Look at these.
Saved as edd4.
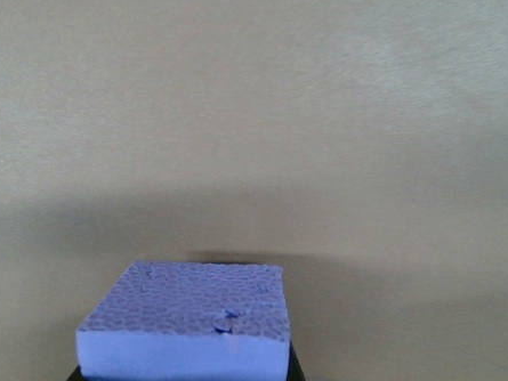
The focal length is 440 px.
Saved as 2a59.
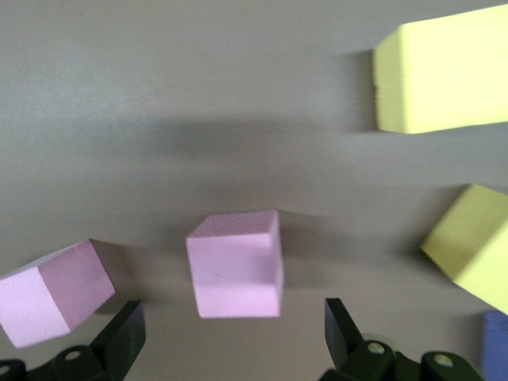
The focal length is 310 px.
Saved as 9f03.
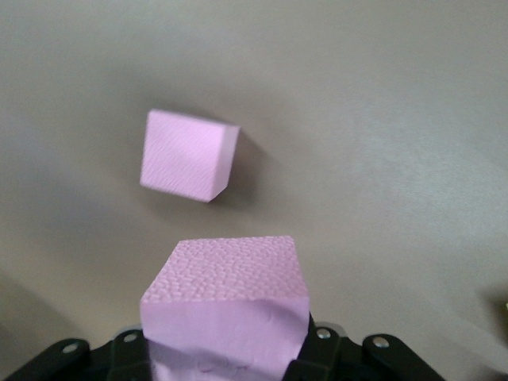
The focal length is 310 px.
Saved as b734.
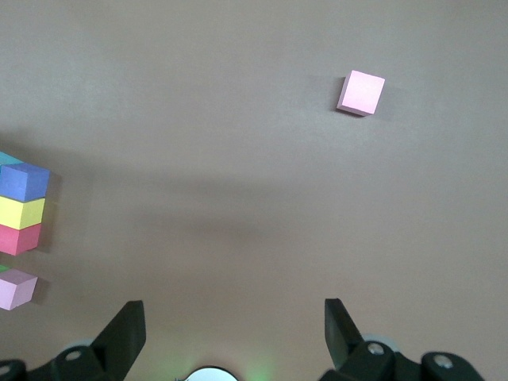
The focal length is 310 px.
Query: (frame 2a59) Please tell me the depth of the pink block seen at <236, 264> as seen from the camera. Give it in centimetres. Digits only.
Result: 20.8
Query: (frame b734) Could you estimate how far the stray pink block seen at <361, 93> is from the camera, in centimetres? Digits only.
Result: 53.9
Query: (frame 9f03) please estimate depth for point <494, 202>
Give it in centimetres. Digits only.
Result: 26.7
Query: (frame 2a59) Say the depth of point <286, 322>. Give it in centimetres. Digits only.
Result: 28.4
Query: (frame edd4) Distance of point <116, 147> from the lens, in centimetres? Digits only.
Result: 19.7
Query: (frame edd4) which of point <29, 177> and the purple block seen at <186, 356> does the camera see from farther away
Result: point <29, 177>
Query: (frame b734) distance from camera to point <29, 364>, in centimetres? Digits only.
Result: 76.9
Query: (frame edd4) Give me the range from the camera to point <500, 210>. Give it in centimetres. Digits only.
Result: 19.0
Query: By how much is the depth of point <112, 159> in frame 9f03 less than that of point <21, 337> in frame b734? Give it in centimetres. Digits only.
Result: 44.6
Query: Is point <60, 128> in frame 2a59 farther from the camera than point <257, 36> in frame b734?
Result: No.
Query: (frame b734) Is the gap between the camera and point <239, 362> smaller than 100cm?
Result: Yes.
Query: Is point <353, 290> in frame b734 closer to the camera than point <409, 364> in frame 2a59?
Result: No.
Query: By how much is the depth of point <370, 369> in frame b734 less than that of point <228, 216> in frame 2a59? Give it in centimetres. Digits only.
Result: 16.7
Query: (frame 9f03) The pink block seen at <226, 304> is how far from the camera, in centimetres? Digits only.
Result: 10.8
